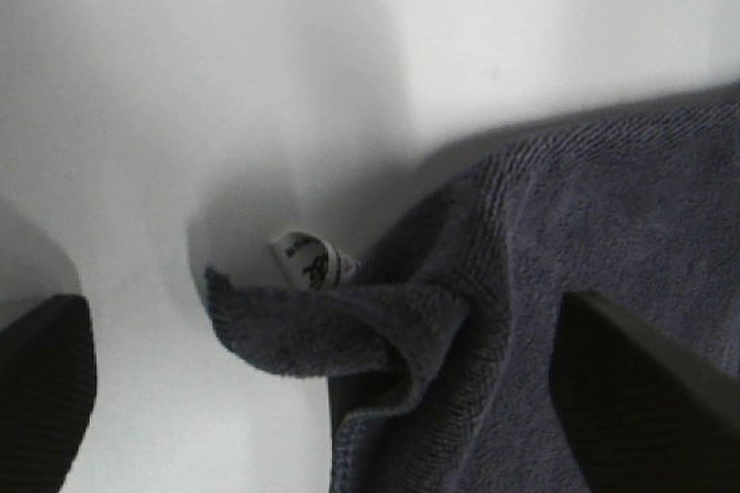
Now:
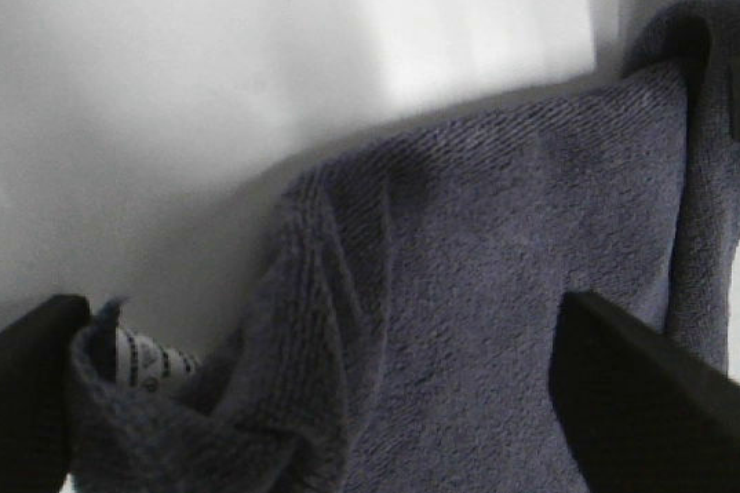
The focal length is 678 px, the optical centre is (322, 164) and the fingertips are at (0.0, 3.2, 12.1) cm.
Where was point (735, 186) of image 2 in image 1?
out of view
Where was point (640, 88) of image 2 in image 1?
out of view
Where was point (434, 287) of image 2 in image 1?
[593, 256]
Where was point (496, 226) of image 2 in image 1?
[646, 212]
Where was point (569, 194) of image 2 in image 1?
[704, 190]
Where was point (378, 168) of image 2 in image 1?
[577, 148]
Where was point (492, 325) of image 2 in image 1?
[628, 296]
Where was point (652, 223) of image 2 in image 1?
out of view
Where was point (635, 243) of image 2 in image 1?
out of view
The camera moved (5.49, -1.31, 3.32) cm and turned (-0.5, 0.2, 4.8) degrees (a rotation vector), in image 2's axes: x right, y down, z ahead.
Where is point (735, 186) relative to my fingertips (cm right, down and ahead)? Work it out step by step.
In image 1: out of view, so can't triangulate
Depth ~ 21.6 cm
Right of the camera ~ 13.0 cm
Down from the camera ~ 0.7 cm
Offset = (right, down, depth) - fingertips = (13.0, 0.7, 21.6) - (0.0, 3.2, 12.1) = (13.0, -2.5, 9.5) cm
Would the fingertips close on that exact spot? no
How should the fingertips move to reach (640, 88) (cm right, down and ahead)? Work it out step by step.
In image 1: out of view, so can't triangulate
Depth ~ 20.0 cm
Right of the camera = (x - centre x) * depth / focal length = (640 - 322) * 20.0 / 678 = 9.4 cm
Down from the camera = (y - centre y) * depth / focal length = (88 - 164) * 20.0 / 678 = -2.2 cm
Offset = (right, down, depth) - fingertips = (9.4, -2.2, 20.0) - (0.0, 3.2, 12.1) = (9.4, -5.4, 7.9) cm
Would the fingertips close on that exact spot? no
